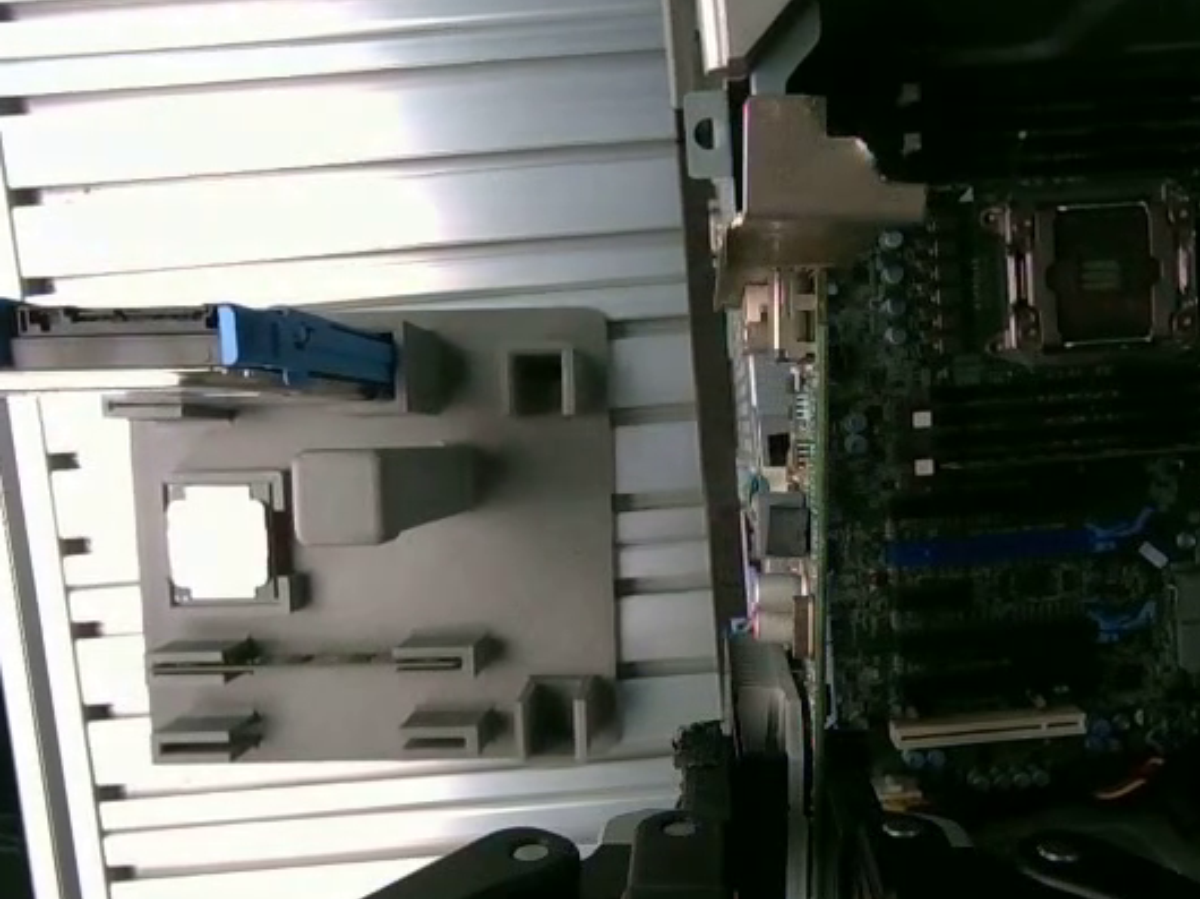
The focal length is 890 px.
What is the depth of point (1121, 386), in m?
0.39
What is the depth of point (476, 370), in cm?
40.4
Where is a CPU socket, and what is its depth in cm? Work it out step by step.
Position in the image: (1099, 257)
Endpoints: (1007, 278), (1194, 268)
Size in pixels = √((1194 - 1007)² + (278 - 268)²) = 187 px
Real size ≈ 8.4 cm
Depth = focal length · real size / size in pixels = 890 · 8.4 / 187 = 40.0 cm
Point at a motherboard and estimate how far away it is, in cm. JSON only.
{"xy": [1110, 492], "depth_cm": 39.8}
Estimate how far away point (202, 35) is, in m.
0.40
